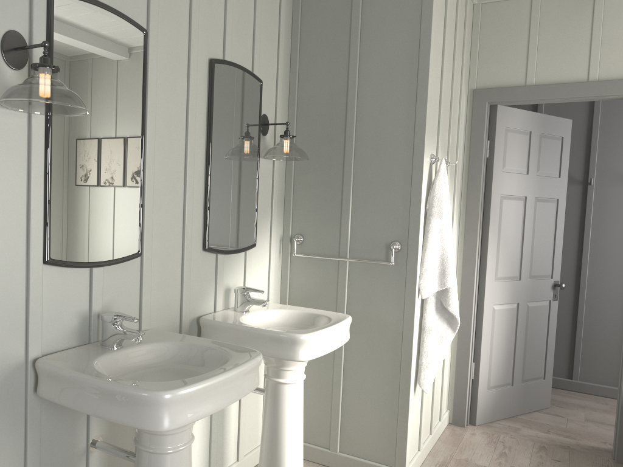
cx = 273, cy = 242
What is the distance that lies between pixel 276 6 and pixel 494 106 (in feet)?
5.20

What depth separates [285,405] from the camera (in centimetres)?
236

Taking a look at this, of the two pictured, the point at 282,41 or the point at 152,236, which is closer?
the point at 152,236

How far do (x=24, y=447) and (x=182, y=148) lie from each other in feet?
4.01

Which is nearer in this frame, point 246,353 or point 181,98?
point 246,353

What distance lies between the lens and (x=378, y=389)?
2767mm

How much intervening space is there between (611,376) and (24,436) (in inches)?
171

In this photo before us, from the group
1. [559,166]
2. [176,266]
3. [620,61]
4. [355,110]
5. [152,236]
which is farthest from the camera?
[559,166]

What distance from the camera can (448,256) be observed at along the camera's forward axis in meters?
2.68

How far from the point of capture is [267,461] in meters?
2.39

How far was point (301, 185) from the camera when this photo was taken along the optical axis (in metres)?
2.95

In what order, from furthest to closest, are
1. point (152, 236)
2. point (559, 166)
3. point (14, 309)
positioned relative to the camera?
point (559, 166) > point (152, 236) > point (14, 309)

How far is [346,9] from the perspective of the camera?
9.12 feet

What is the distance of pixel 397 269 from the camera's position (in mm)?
2696

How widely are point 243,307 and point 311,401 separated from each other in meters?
0.81

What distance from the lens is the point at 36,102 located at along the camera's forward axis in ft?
5.12

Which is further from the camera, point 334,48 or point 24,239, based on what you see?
point 334,48

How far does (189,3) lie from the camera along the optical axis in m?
2.18

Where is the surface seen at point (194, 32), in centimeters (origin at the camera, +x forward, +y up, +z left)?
(220, 86, 32)

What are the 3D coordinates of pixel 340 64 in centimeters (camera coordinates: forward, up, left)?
(281, 93, -35)

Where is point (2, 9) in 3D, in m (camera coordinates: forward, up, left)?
(1.50, 0.65, 0.76)

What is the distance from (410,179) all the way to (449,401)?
1736mm

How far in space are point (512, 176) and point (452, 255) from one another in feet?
3.84
